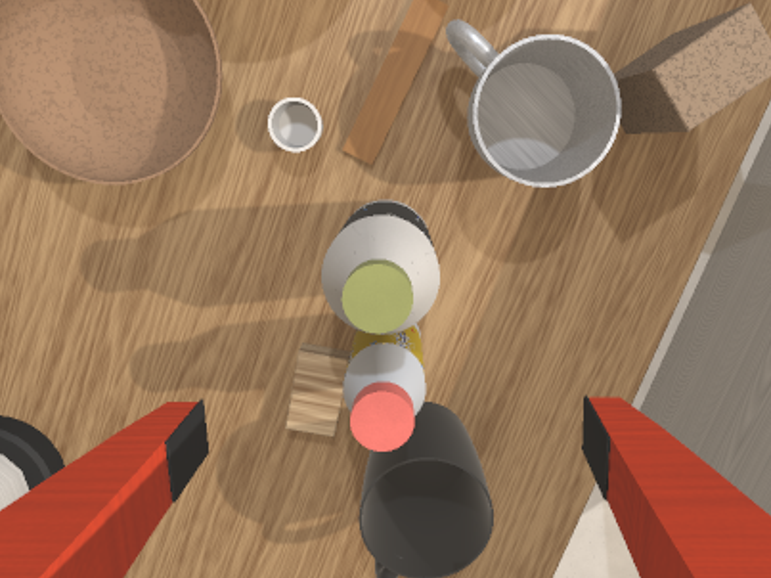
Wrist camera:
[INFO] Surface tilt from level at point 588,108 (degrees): 85
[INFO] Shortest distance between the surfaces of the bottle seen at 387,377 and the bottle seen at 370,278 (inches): 0.5
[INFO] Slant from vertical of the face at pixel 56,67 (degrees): 59
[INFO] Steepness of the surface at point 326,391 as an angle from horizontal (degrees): 0
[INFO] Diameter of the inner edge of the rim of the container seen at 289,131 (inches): 1.1
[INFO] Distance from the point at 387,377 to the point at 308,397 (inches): 4.6
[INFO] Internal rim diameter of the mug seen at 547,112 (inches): 2.8
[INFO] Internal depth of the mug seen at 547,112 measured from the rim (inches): 2.7
